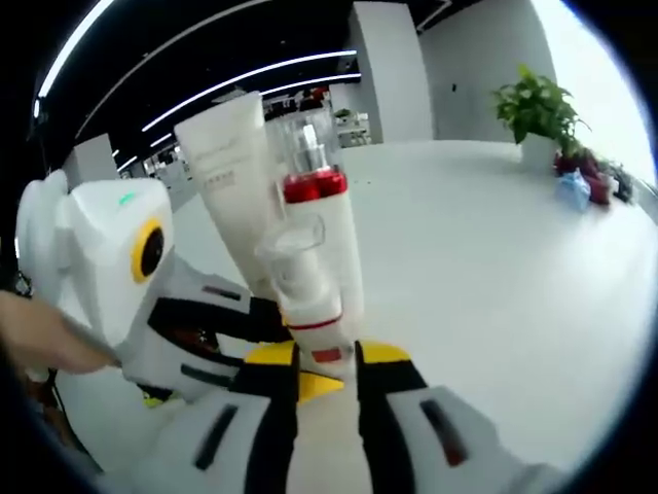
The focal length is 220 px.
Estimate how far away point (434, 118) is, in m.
2.37
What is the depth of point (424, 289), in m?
0.19
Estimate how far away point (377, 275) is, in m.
0.23
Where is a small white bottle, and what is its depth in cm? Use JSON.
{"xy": [306, 292], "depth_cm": 8.9}
